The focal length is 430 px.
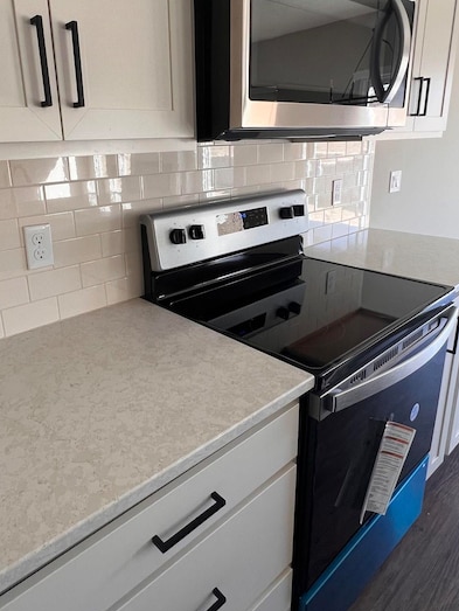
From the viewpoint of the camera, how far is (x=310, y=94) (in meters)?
1.06

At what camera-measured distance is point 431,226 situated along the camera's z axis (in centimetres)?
290

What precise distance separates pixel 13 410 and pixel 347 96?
113 cm

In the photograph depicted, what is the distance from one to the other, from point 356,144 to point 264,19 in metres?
1.20

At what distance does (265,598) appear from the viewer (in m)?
1.08

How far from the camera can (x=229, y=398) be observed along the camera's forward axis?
2.88 feet

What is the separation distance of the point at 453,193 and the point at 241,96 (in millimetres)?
2628

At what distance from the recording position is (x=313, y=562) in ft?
3.81

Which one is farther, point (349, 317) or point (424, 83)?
point (424, 83)

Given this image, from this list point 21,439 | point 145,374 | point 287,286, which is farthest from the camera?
point 287,286

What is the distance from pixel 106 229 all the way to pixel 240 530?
2.66 ft

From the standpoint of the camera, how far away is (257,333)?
1156 millimetres

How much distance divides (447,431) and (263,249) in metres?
1.09

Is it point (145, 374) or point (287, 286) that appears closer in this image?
point (145, 374)

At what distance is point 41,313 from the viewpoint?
3.69 feet

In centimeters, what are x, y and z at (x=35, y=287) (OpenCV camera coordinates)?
(-52, -5, 109)

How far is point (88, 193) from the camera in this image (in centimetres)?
113

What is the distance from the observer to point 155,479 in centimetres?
69

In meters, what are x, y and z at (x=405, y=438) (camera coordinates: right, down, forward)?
(0.47, 0.36, 1.30)

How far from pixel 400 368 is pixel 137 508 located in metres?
0.75

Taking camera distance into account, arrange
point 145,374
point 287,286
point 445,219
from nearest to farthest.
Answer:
1. point 145,374
2. point 287,286
3. point 445,219

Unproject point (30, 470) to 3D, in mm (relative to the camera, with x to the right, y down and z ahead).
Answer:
(-317, 258, 679)

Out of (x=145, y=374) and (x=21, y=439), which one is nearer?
(x=21, y=439)
